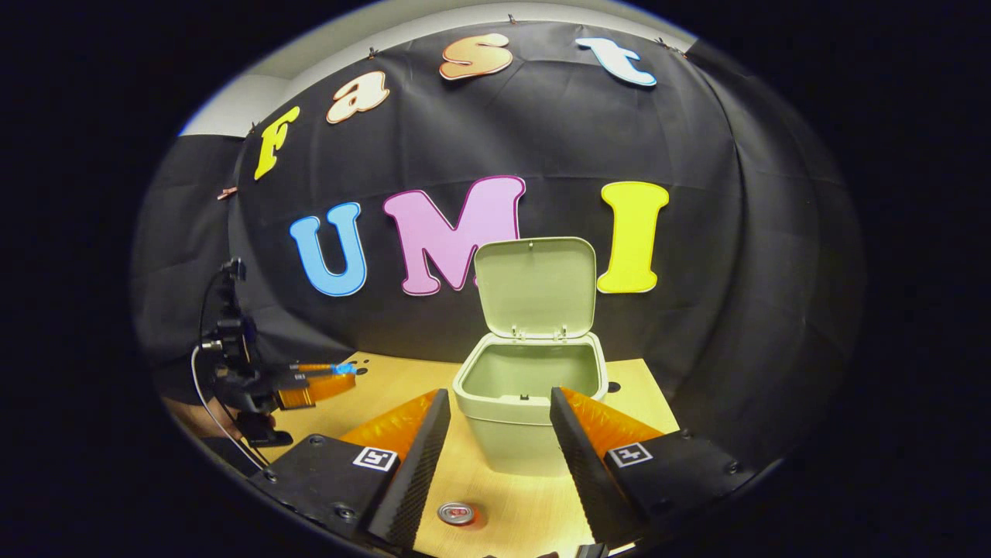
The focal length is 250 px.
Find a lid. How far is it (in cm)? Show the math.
Location: (535, 272)
Edge pixels: (478, 291), (594, 286)
Size in pixels = √((594 − 478)² + (291 − 286)²) = 116 px
True size ≈ 18.3 cm
Distance = focal length × true size / size in pixels = 250 × 18.3 / 116 = 39.4 cm
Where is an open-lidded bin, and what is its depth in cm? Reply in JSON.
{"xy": [538, 353], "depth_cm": 42.6}
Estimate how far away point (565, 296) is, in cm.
37.0
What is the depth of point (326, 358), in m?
0.82
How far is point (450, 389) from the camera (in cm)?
65.0
